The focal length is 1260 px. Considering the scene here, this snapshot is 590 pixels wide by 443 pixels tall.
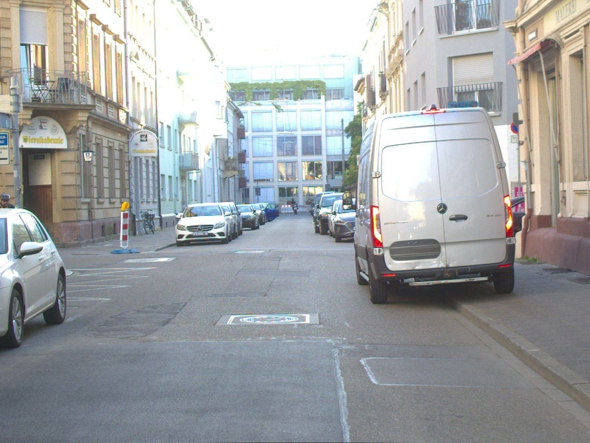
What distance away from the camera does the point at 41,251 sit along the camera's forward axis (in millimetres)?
13742

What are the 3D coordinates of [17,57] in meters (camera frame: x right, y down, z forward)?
(-8.54, -5.02, 38.94)

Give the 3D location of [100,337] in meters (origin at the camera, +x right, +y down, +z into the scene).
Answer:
(-2.13, 1.26, 13.86)

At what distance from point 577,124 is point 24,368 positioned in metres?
12.9

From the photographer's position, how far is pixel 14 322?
12660mm

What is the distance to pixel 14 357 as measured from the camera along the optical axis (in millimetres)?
12301

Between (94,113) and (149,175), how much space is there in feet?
53.2

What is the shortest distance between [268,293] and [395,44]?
158 ft

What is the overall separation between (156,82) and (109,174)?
1497cm

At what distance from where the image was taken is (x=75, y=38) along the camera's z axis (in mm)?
40330

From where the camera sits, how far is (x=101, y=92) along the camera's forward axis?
43.5 m

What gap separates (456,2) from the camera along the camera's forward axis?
40080mm

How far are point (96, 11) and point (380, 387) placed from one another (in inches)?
1368

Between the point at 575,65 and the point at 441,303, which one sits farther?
the point at 575,65

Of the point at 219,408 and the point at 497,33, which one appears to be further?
the point at 497,33

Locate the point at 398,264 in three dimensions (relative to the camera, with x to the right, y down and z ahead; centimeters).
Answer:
(139, 57, 1697)

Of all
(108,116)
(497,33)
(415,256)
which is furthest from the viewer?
(108,116)

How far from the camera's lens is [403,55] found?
201 ft

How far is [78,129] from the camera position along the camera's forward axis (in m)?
40.3

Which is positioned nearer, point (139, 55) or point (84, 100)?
point (84, 100)

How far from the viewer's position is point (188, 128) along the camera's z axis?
245ft

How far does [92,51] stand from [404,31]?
2235cm

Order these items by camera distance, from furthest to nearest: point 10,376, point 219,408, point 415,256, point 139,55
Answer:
point 139,55 > point 415,256 > point 10,376 > point 219,408
